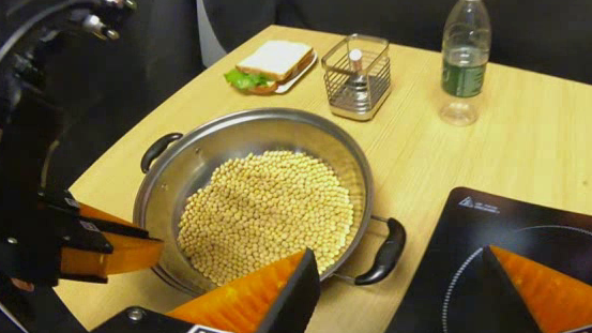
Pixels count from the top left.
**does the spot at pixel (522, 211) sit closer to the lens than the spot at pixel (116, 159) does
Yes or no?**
yes

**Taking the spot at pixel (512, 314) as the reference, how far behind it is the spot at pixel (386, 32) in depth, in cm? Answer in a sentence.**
I'd say 53.3 cm.

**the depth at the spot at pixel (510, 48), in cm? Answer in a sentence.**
The spot at pixel (510, 48) sits about 49.6 cm away.

